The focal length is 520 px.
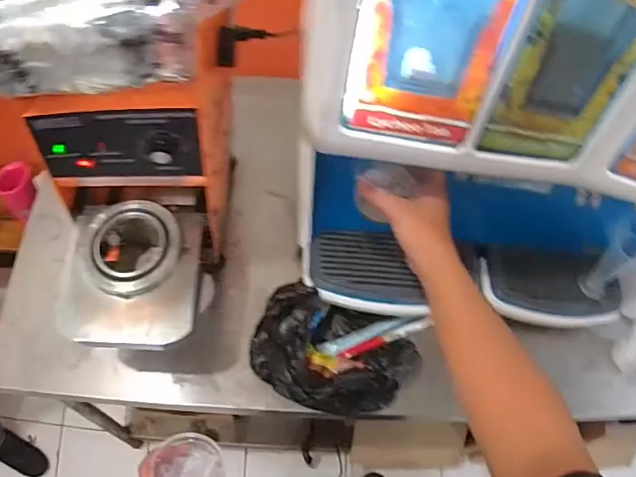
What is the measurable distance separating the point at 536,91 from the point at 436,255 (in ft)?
0.649

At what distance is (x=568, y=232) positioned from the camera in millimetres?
676

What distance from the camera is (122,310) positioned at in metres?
0.600

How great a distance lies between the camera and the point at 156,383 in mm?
723

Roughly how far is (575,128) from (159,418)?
126.0 centimetres

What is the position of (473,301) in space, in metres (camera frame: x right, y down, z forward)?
(0.150, 0.058, 0.478)

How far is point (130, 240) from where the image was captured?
744 millimetres

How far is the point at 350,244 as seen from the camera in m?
0.769

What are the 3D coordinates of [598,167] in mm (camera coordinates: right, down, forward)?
(284, -83, 468)

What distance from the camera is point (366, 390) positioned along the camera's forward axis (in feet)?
2.261

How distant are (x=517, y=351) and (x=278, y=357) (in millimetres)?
347

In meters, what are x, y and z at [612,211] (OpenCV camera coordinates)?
(0.411, -0.052, 0.638)

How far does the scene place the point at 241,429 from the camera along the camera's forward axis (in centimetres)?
133.2

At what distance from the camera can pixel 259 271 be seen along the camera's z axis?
0.852 meters

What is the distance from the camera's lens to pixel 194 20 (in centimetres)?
38.6
